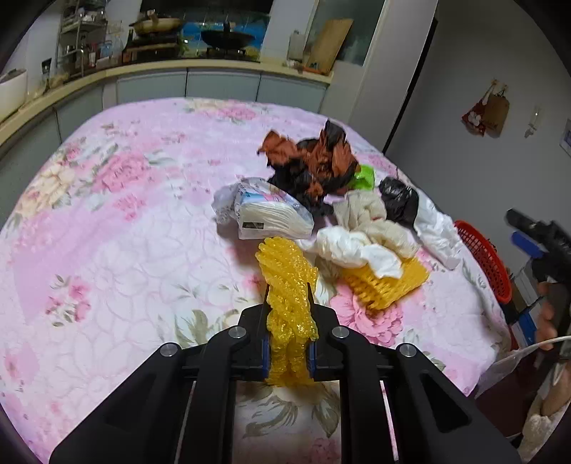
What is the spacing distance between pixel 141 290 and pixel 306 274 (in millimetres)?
107

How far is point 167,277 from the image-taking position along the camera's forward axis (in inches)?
5.24

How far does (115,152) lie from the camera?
21.3cm

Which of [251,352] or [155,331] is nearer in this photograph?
[251,352]

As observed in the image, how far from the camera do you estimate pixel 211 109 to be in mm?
369

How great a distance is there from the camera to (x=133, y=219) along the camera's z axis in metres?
0.159

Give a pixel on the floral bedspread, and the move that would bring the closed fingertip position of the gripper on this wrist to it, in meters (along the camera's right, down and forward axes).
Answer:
[125,222], offset (-0.139, -0.048, 0.024)

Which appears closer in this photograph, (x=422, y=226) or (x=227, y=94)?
(x=422, y=226)

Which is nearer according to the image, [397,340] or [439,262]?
[397,340]

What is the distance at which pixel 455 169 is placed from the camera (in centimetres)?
153.0

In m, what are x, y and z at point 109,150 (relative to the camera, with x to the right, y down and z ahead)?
(-0.243, -0.119, 0.214)

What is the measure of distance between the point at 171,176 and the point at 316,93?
1126 millimetres

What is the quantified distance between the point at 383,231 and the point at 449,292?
11.5 cm

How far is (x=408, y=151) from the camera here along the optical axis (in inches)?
79.60

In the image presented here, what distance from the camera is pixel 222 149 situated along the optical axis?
0.890ft

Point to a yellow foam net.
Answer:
[287, 282]

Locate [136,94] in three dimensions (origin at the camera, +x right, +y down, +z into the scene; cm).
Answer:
(-70.6, -67.6, 69.5)

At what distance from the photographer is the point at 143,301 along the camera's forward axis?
116 mm

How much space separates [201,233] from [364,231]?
133mm
